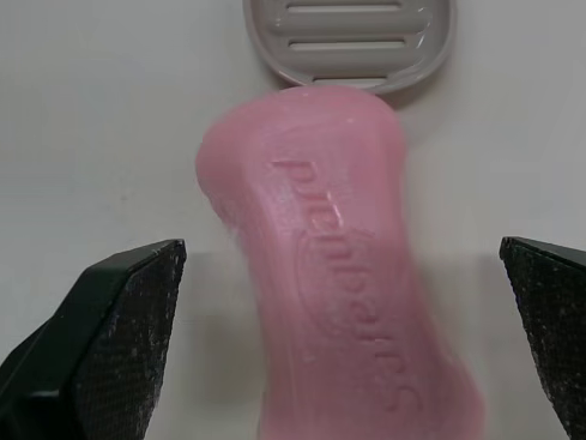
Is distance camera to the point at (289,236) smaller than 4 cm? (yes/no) No
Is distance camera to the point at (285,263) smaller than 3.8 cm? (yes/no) No
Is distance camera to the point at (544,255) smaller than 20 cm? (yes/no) Yes
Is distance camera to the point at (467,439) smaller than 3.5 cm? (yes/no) No
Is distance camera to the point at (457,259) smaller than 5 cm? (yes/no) No
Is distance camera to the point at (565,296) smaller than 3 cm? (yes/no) No
